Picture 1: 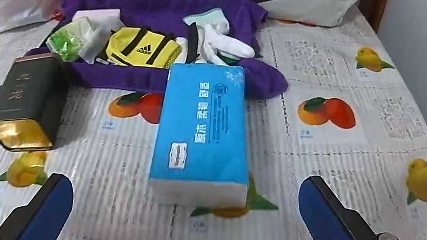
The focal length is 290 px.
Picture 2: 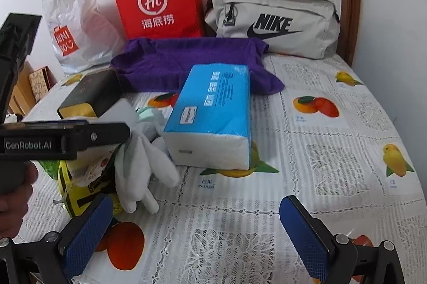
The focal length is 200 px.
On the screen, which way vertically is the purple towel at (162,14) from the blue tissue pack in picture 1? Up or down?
Up

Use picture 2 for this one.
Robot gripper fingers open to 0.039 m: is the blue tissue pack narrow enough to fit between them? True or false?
False

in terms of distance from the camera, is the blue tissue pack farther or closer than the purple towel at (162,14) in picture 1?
Closer

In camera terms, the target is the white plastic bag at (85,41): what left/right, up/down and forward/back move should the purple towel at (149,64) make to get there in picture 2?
Left: 0.203 m, up: 0.097 m, back: 0.003 m

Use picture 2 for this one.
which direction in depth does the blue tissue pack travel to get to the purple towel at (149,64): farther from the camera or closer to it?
Farther

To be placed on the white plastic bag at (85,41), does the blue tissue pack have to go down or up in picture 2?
Up

